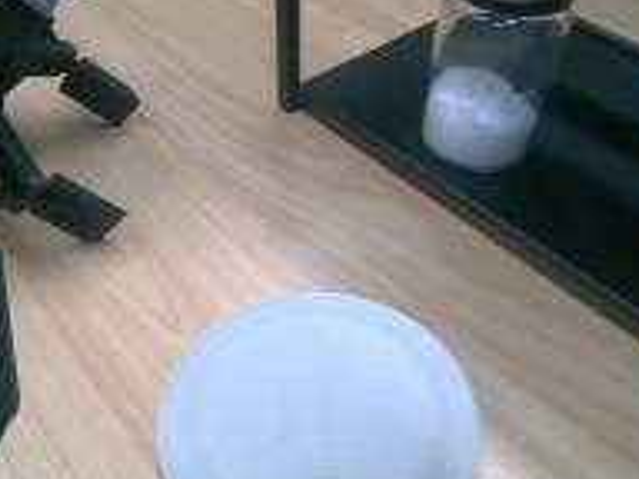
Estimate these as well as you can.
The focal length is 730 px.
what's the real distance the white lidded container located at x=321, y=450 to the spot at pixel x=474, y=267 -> 0.229m
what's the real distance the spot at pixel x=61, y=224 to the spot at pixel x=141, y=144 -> 0.088m
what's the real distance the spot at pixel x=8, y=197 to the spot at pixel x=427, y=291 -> 0.181m
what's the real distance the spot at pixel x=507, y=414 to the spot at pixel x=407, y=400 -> 0.172m
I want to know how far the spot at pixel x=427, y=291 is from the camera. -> 0.320m
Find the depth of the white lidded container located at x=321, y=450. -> 0.114m
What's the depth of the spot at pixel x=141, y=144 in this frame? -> 0.389m
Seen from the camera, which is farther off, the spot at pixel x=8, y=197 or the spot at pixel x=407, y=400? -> The spot at pixel x=8, y=197
